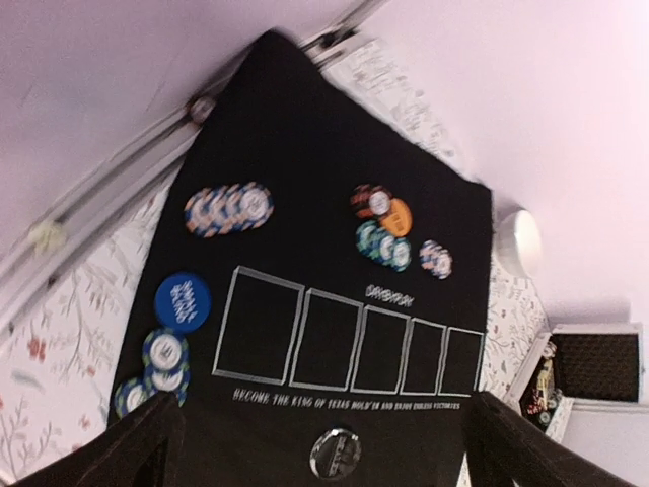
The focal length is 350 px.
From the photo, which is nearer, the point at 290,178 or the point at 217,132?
the point at 217,132

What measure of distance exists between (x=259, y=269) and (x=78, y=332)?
0.169 metres

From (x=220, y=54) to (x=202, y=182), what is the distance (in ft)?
0.419

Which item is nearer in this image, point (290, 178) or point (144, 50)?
point (144, 50)

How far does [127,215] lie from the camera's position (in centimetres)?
25.4

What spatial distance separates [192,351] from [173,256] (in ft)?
0.267

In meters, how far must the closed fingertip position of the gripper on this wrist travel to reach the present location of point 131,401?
0.212

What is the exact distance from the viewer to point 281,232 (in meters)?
0.332

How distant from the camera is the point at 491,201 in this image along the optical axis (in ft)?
1.763

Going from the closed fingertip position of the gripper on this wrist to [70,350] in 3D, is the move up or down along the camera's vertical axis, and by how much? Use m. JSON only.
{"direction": "down", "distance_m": 0.035}

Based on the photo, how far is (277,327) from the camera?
1.028 ft

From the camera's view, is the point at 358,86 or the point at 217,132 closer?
the point at 217,132

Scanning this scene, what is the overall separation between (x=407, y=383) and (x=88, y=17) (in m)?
0.450

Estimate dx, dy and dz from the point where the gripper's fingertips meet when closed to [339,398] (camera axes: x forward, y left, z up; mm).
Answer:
(244, -19, -115)

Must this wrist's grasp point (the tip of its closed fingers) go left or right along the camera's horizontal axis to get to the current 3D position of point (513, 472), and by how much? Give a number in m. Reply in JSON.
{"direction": "right", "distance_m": 0.048}

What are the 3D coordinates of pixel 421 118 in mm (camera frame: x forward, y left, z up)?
(497, -156, 187)

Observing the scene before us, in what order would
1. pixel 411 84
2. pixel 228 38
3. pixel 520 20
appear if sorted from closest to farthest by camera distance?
pixel 228 38 < pixel 520 20 < pixel 411 84

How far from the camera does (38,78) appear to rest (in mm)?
118

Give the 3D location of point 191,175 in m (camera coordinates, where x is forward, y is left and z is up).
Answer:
(0.285, 0.113, 0.056)

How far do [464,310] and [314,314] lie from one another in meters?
0.252

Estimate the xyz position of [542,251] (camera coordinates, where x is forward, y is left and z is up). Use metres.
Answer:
(0.575, -0.429, -0.022)

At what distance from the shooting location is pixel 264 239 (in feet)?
1.051

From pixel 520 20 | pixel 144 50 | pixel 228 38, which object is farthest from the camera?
pixel 520 20

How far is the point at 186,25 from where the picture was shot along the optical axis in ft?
0.638

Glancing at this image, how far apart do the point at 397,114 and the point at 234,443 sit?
1.489 ft

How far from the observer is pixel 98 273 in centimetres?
23.6

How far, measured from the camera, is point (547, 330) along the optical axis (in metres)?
0.670
